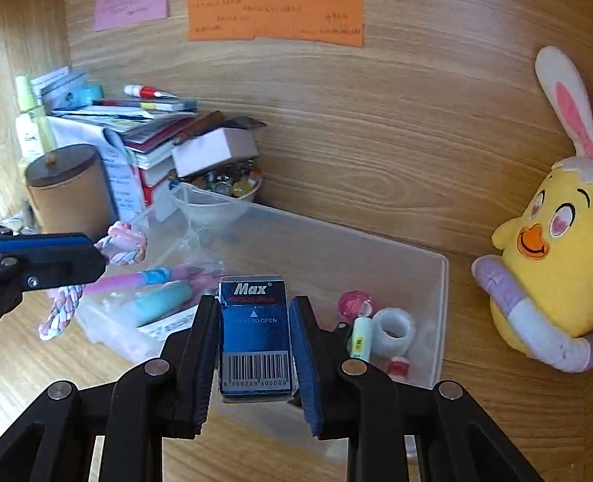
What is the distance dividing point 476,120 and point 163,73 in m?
0.379

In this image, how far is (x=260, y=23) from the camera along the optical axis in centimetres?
28.8

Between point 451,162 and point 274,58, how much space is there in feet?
0.719

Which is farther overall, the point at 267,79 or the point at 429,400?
the point at 267,79

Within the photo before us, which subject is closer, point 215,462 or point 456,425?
point 456,425

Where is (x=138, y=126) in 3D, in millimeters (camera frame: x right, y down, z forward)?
(-155, -115, 278)

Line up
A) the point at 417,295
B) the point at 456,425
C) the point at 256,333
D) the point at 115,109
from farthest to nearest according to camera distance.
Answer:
the point at 115,109 → the point at 417,295 → the point at 256,333 → the point at 456,425

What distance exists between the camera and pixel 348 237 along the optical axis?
10.24 inches

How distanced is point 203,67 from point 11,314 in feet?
1.196

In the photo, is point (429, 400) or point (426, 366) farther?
point (426, 366)

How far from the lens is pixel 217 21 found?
29.8cm

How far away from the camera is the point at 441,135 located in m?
0.296

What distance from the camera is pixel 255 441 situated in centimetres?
18.9

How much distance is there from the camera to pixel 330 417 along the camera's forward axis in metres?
0.070

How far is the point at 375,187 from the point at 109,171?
310 millimetres

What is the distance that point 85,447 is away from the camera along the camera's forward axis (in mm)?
55

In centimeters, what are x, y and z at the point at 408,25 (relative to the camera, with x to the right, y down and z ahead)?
(11.5, -20.1, 24.4)

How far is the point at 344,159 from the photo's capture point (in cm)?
35.0

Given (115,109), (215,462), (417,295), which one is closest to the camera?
(215,462)

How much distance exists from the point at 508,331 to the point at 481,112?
0.206 metres

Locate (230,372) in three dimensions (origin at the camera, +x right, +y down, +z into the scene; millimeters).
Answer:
(-22, 47, 106)

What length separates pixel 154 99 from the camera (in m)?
0.349

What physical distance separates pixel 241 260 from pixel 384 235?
175mm
